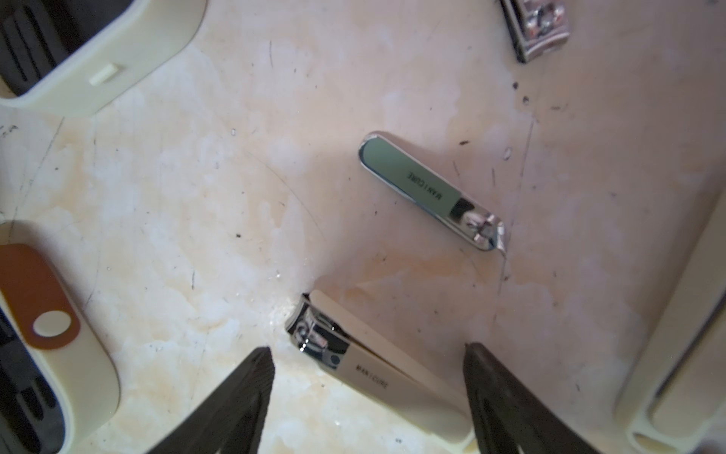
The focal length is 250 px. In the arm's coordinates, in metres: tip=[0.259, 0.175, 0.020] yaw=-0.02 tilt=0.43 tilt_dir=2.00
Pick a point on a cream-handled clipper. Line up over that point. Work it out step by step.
Cream-handled clipper: pixel (377, 378)
Spot straight below the gripper: (370, 351)
Offset right in the picture ≈ 0.003 m
Offset up in the picture ≈ -0.011 m
Picture right, in the arm's axes = (cos(yaw), sin(yaw)) = (cos(-0.02), sin(-0.02)) = (1.000, -0.020)
Picture up, in the arm's axes = (-sin(yaw), cos(yaw)) = (0.020, 1.000)
Move = offset right × picture right + offset up × picture up = 0.003 × (1.000, -0.020) + (-0.011) × (0.020, 1.000) = (0.003, -0.011) m
New position = tip + move = (0.259, 0.175) + (0.003, -0.011) = (0.262, 0.164) m
Distance to move = √(0.003² + (-0.011)²) = 0.011 m
Already lined up (within 0.02 m)? 0.011 < 0.02, so yes
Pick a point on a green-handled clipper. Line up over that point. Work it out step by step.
Green-handled clipper: pixel (427, 192)
Spot straight below the gripper: (370, 351)
Offset right in the picture ≈ 0.022 m
Offset up in the picture ≈ 0.061 m
Picture right, in the arm's axes = (cos(yaw), sin(yaw)) = (cos(-0.02), sin(-0.02)) = (1.000, -0.020)
Picture up, in the arm's axes = (-sin(yaw), cos(yaw)) = (0.020, 1.000)
Move = offset right × picture right + offset up × picture up = 0.022 × (1.000, -0.020) + 0.061 × (0.020, 1.000) = (0.023, 0.061) m
New position = tip + move = (0.259, 0.175) + (0.023, 0.061) = (0.282, 0.236) m
Distance to move = √(0.023² + 0.061²) = 0.065 m
Already lined up (within 0.02 m)? 0.065 ≥ 0.02, so no
